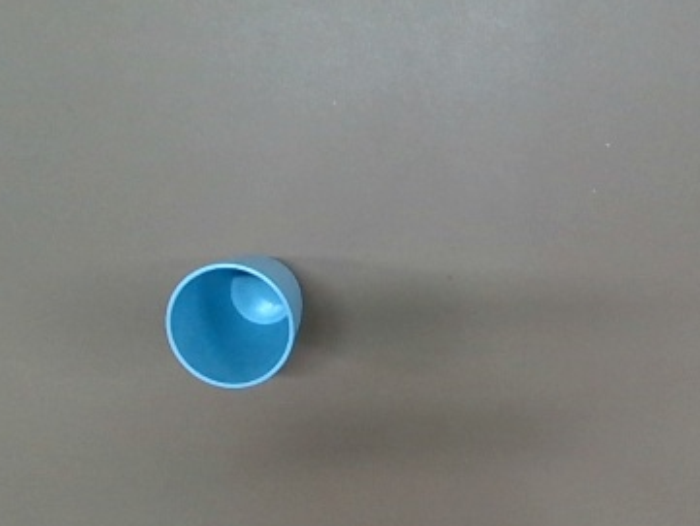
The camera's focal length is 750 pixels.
Distance from point column 592, row 140 to point column 94, row 193? (in mm)
=> Approximately 355 millimeters.
need distance point column 373, row 332 to point column 489, row 37
(in mm)
=> roughly 225 millimeters
Can you tell how far point column 130, row 393 is from the camera? (in mm)
=> The camera is 597 millimeters from point column 130, row 393.
